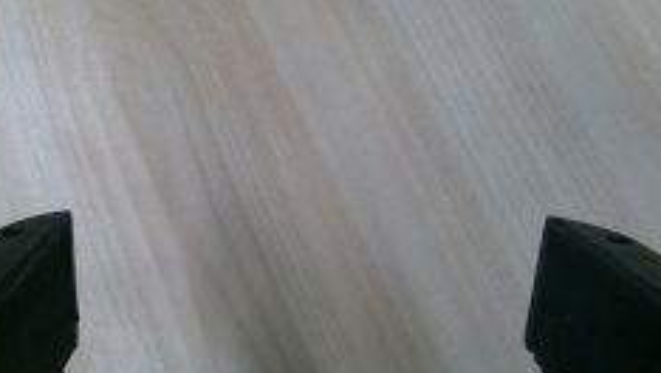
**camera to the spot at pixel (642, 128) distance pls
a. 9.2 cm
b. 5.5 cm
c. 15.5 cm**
c

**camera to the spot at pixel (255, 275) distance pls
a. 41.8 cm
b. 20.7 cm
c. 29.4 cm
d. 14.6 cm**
d

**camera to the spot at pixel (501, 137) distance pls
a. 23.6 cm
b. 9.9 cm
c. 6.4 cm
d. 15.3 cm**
d

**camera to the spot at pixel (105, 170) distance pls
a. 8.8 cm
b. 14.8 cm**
b

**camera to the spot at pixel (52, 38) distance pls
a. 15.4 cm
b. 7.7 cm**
a

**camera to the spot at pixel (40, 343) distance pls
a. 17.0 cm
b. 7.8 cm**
b

